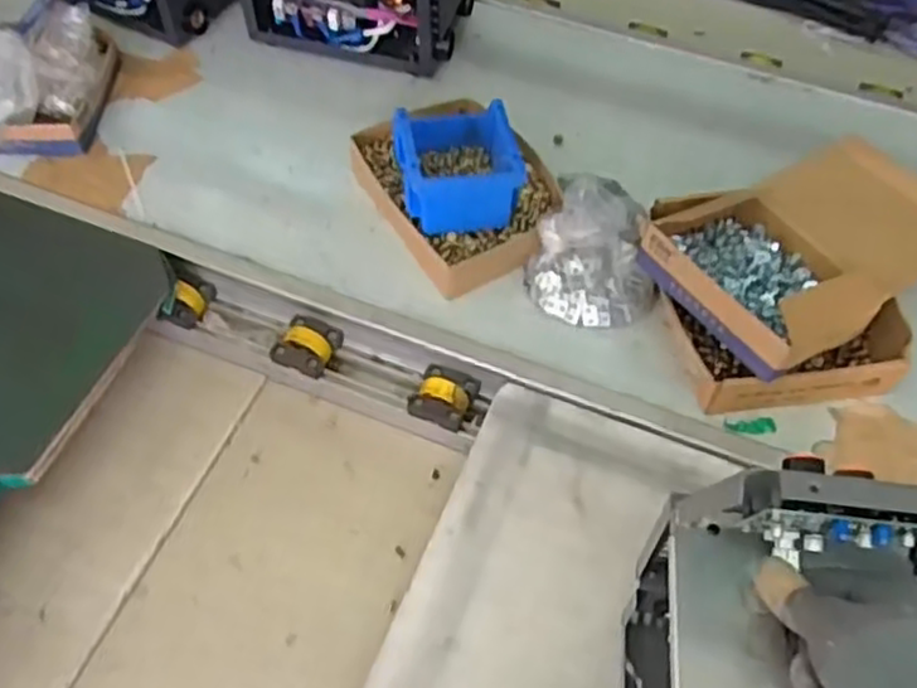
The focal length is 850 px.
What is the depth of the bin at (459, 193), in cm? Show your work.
Edges: (495, 99), (495, 229)
Actual size ≈ 12.7 cm
Size in the image = 229 − 99 = 130 px
Distance = focal length × actual size ÷ size in the image = 850 × 12.7 ÷ 130 = 83.0 cm
